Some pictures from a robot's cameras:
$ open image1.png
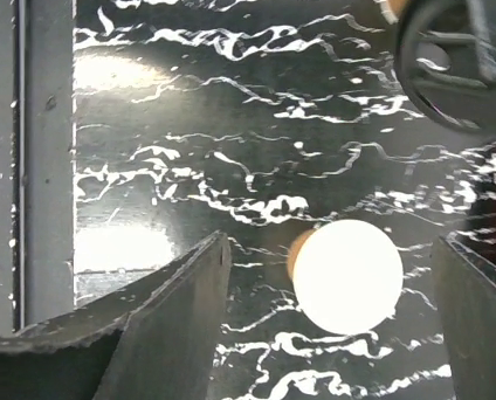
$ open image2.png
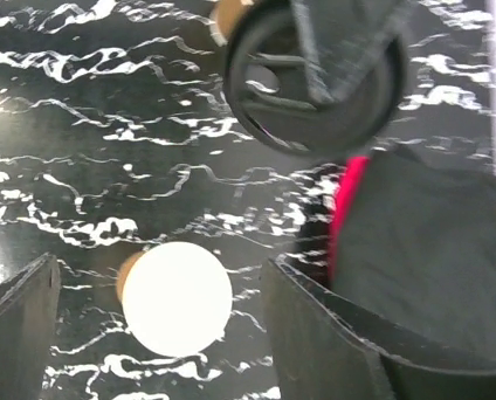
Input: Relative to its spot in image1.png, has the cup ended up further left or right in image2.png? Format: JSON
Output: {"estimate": "left"}
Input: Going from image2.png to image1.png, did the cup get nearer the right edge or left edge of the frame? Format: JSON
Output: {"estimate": "right edge"}
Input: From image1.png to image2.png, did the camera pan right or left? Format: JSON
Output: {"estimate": "right"}
